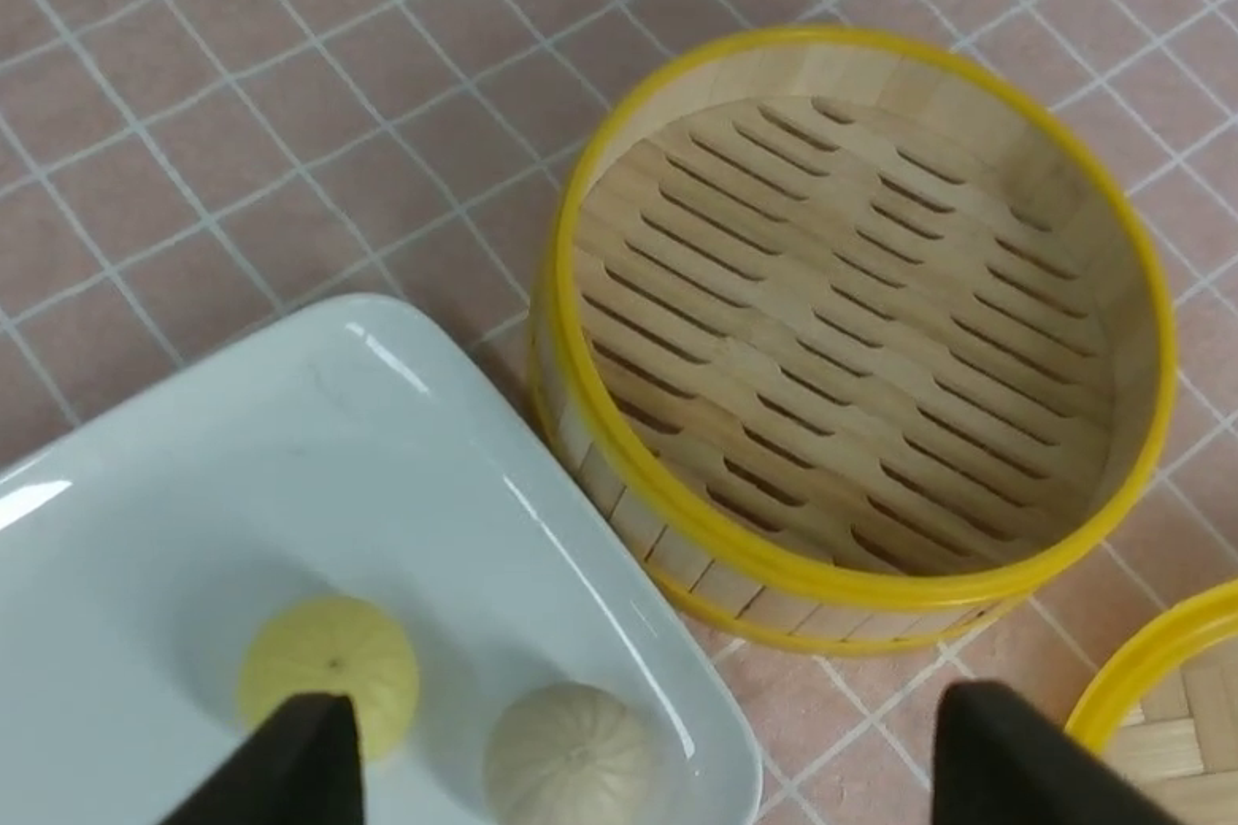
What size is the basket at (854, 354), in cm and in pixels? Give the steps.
Actual size ≈ 22.3 cm
Opposite edges: (646, 83), (1043, 581)
Size in the image = √((1043 − 646)² + (581 − 83)²) = 637 px
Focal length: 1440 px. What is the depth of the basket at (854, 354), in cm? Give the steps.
Distance = focal length × actual size / size in the image = 1440 × 22.3 / 637 = 50.4 cm
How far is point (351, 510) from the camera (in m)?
0.498
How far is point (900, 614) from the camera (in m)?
0.464
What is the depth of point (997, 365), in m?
0.539
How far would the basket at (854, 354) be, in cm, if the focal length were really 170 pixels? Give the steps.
Distance = focal length × actual size / size in the image = 170 × 22.3 / 637 = 6.0 cm
